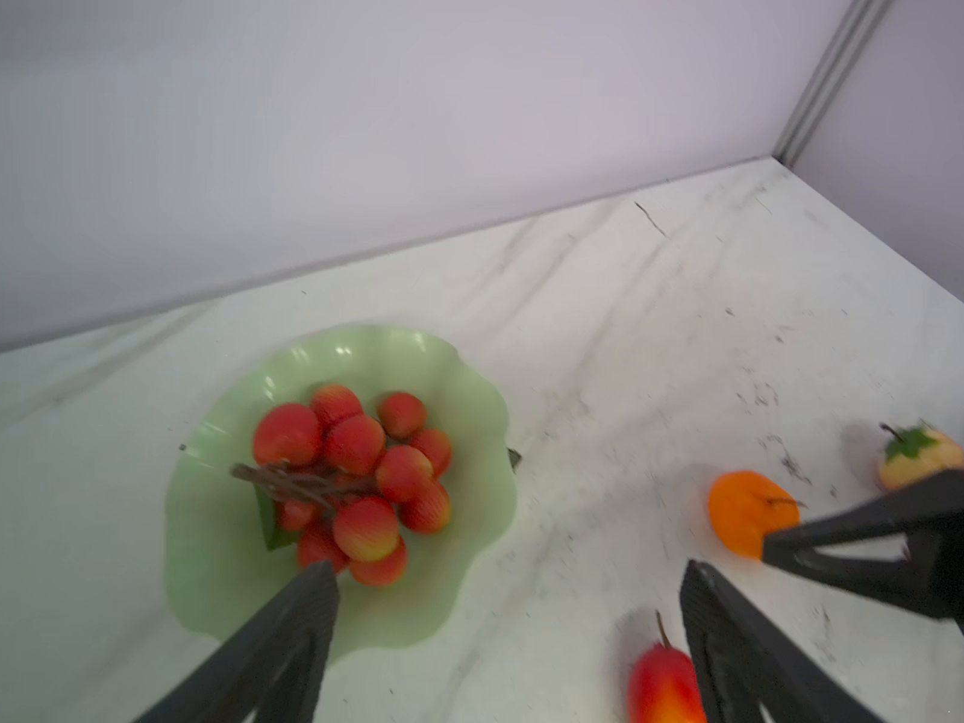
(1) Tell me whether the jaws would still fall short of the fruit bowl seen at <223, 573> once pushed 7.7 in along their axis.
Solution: No
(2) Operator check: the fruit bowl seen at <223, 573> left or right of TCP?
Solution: Left
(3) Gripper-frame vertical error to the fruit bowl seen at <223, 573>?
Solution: 5.5 in down
